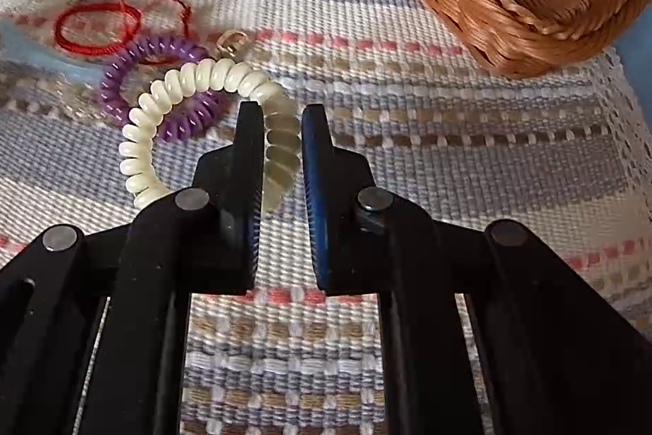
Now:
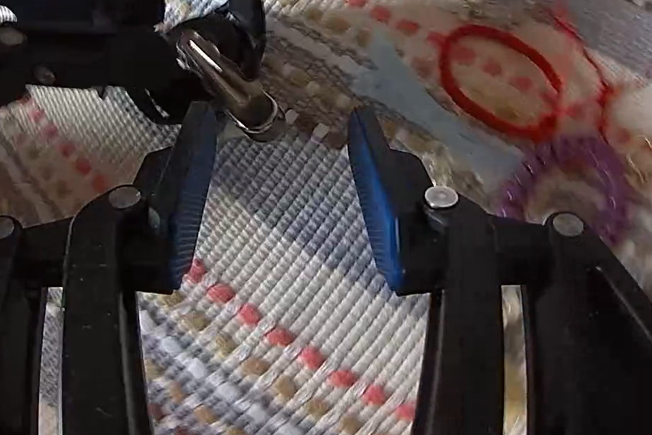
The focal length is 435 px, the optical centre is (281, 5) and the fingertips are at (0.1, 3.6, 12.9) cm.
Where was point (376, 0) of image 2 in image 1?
[19, 13]
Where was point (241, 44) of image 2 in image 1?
out of view
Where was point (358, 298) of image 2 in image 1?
[41, 197]
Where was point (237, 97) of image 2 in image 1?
out of view
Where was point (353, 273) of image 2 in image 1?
[32, 181]
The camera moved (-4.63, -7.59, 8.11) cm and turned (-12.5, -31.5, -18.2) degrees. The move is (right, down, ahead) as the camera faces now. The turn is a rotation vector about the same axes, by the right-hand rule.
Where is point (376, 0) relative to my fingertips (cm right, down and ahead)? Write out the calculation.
Match in image 1: (19, 13)
Lens distortion: too large to triangulate
Depth by eye ≈ 18.4 cm
Right of the camera = (x - centre x) * depth / focal length = (376 - 281) * 18.4 / 435 = 4.0 cm
Down from the camera = (y - centre y) * depth / focal length = (0 - 5) * 18.4 / 435 = -0.2 cm
Offset = (right, down, depth) - fingertips = (4.0, -0.2, 18.4) - (0.1, 3.6, 12.9) = (3.9, -3.8, 5.5) cm
Would closing now pinch that exact spot? no
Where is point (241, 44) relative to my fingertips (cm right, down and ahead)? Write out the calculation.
Match in image 1: out of view, so can't triangulate
Depth by eye ≈ 15.6 cm
Right of the camera = (x - centre x) * depth / focal length = (241 - 281) * 15.6 / 435 = -1.4 cm
Down from the camera = (y - centre y) * depth / focal length = (44 - 5) * 15.6 / 435 = 1.4 cm
Offset = (right, down, depth) - fingertips = (-1.4, 1.4, 15.6) - (0.1, 3.6, 12.9) = (-1.5, -2.2, 2.7) cm
Would closing now pinch that exact spot? no
